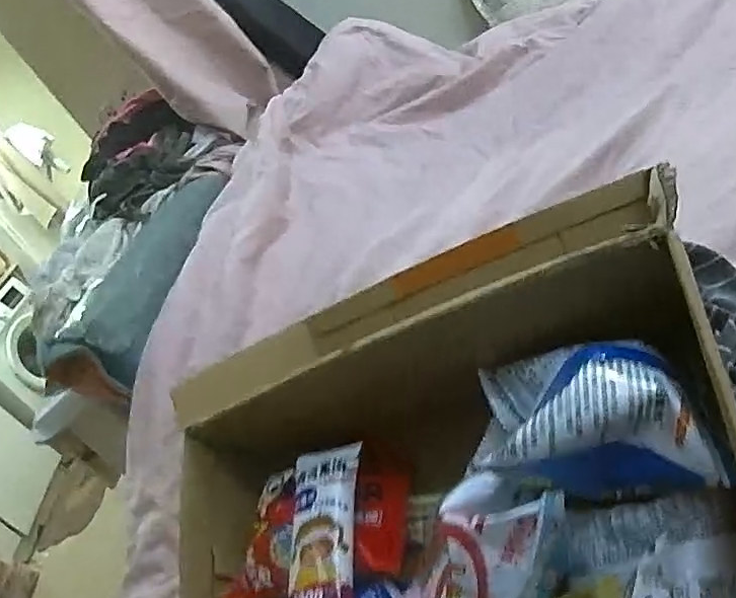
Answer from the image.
Is it the case that the surface at column 273, row 435 is closer to the camera than the surface at column 306, row 3?
A. No B. Yes
B
distance camera the surface at column 11, row 85
A. 81.8 centimetres B. 283.0 centimetres C. 152.2 centimetres
B
Roughly how far is the surface at column 121, row 148 from the surface at column 547, row 574 in the actual scene?
A. 24.8 centimetres B. 52.0 centimetres C. 109.0 centimetres D. 11.8 centimetres
C
Which is closer to the camera if you compare the surface at column 121, row 148 and the surface at column 18, row 117?
A. the surface at column 121, row 148 B. the surface at column 18, row 117
A
How much distance separates the camera from the surface at column 105, row 241?
A. 96.3 centimetres B. 67.2 centimetres
A
